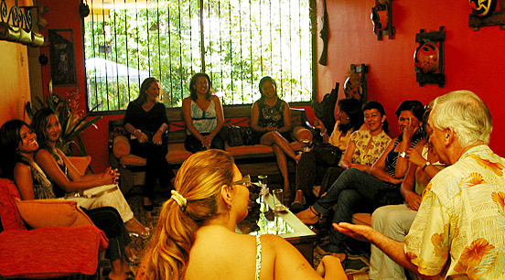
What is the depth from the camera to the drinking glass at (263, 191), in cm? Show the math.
Edge pixels: (262, 175), (264, 212)
True span across the view ≈ 25.7 cm
Span in the image = √((264 − 262)² + (212 − 175)²) = 37 px
Focal length ≈ 560 px
Depth = focal length × true span / span in the image = 560 × 25.7 / 37 = 389.0 cm
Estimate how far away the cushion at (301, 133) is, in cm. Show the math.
Edge pixels: (292, 133), (312, 133)
True span across the view ≈ 23.6 cm
Span in the image = 312 − 292 = 20 px
Depth = focal length × true span / span in the image = 560 × 23.6 / 20 = 660.8 cm
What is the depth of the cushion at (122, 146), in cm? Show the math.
Edge pixels: (121, 135), (121, 158)
True span across the view ≈ 24.1 cm
Span in the image = 158 − 135 = 23 px
Depth = focal length × true span / span in the image = 560 × 24.1 / 23 = 586.8 cm
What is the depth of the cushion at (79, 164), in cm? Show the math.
Edge pixels: (67, 158), (91, 158)
True span across the view ≈ 19.6 cm
Span in the image = 91 − 67 = 24 px
Depth = focal length × true span / span in the image = 560 × 19.6 / 24 = 457.3 cm
